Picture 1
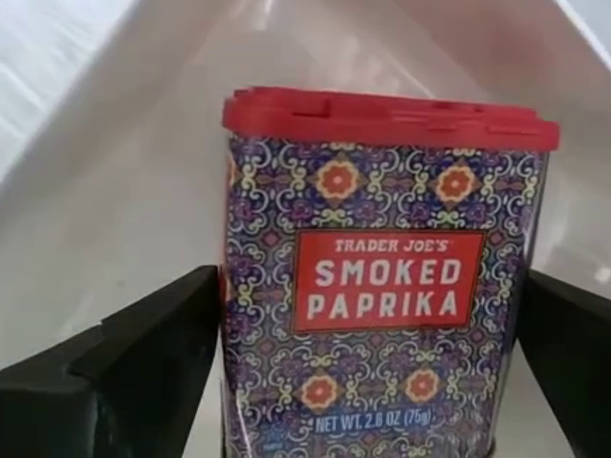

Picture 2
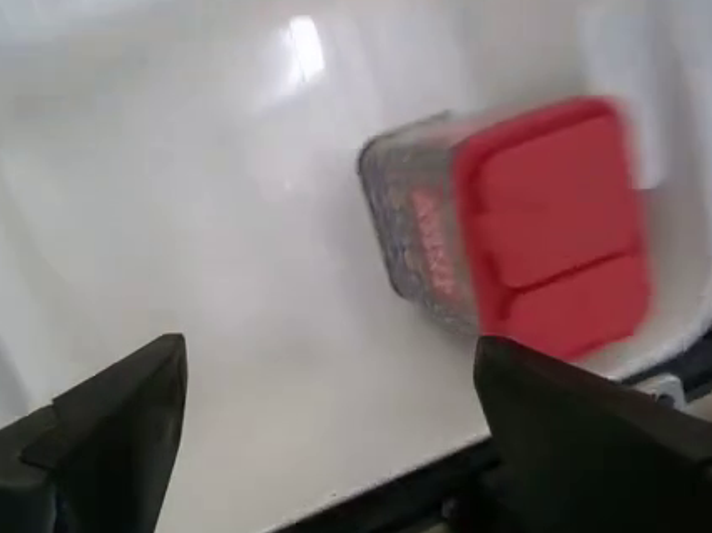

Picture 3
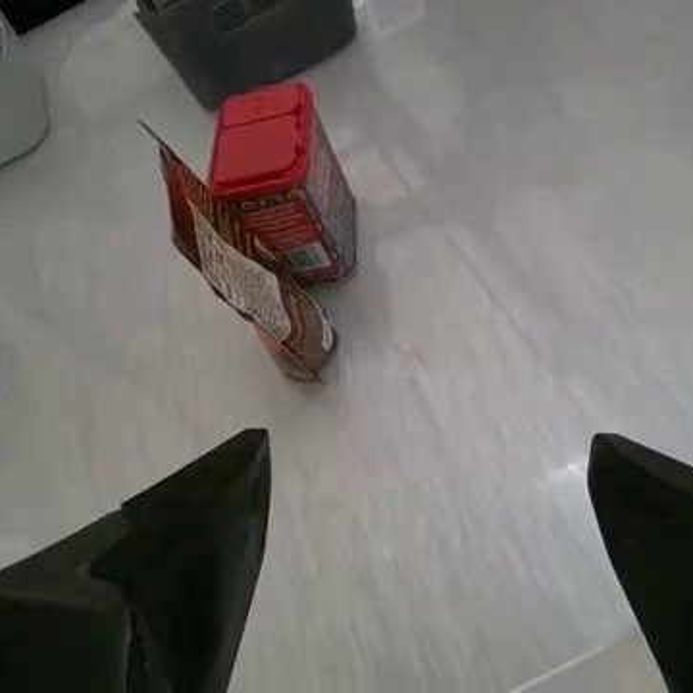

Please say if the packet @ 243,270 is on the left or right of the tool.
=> My answer: left.
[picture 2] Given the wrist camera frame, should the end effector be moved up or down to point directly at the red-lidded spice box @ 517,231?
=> Shift up, then it points at the red-lidded spice box @ 517,231.
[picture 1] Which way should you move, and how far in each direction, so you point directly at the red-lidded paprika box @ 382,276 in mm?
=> Move 1mm right and 13mm up to align with the red-lidded paprika box @ 382,276.
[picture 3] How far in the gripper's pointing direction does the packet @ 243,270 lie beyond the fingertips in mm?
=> 161mm forward.
